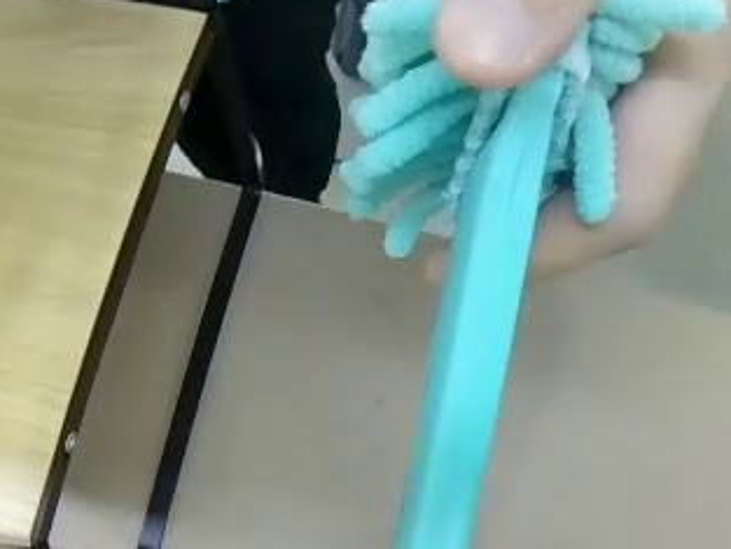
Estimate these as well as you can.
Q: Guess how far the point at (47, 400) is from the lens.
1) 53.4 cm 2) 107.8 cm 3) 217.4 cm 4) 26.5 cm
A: 4
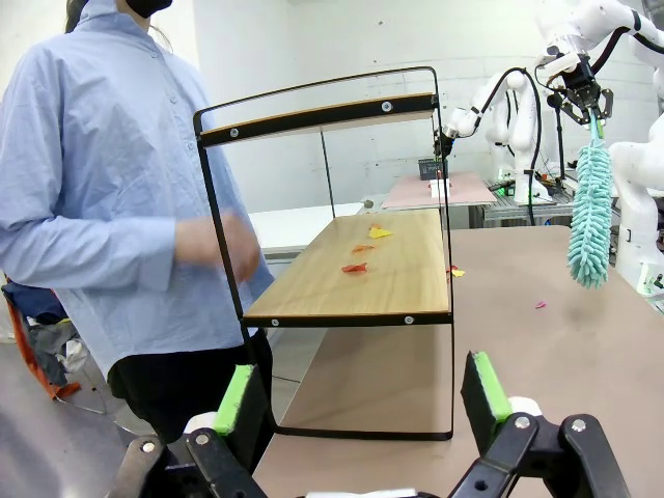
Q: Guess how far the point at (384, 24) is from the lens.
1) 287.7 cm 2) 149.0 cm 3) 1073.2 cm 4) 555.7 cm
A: 1
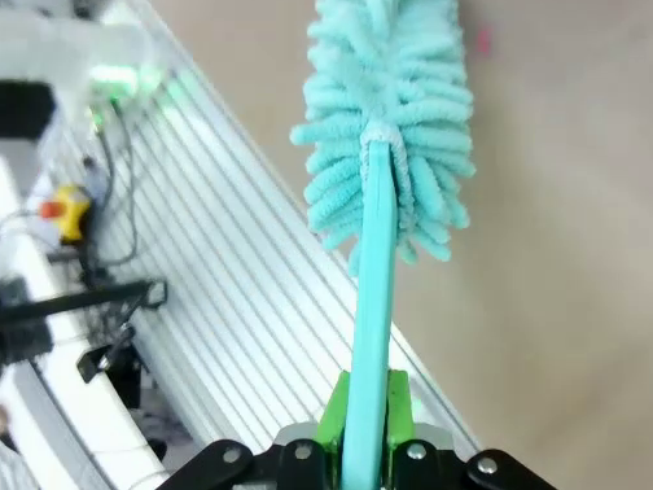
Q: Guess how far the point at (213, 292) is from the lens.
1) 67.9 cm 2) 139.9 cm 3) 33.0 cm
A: 1
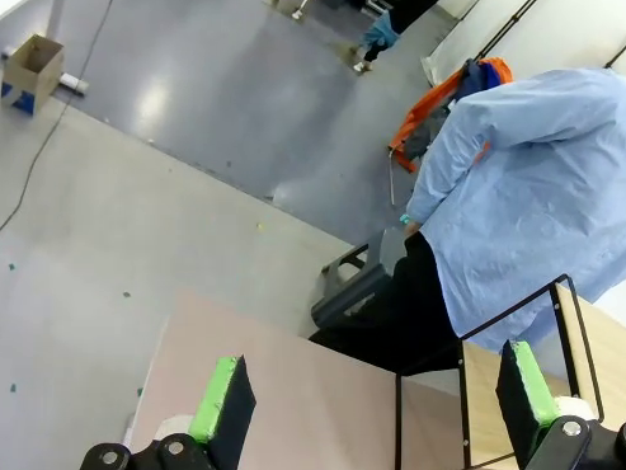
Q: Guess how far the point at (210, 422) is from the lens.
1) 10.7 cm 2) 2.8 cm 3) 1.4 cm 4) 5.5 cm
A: 1
